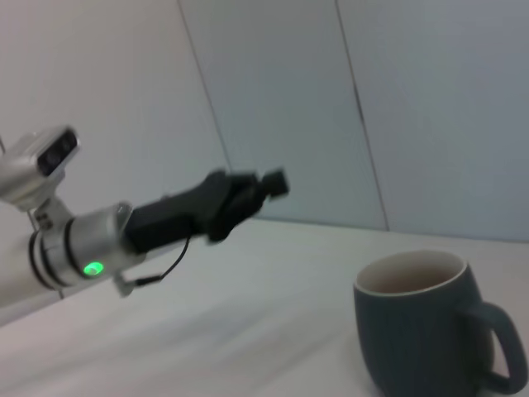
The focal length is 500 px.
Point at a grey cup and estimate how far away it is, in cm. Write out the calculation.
Pixel: (426, 323)
Endpoints: (357, 330), (510, 319)
Size in pixels = √((510 - 357)² + (330 - 319)²) = 153 px
True size ≈ 10.0 cm
Depth = focal length · true size / size in pixels = 500 · 10.0 / 153 = 32.7 cm
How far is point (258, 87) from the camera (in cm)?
83.0
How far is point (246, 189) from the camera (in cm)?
42.7
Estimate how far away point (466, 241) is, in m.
0.599
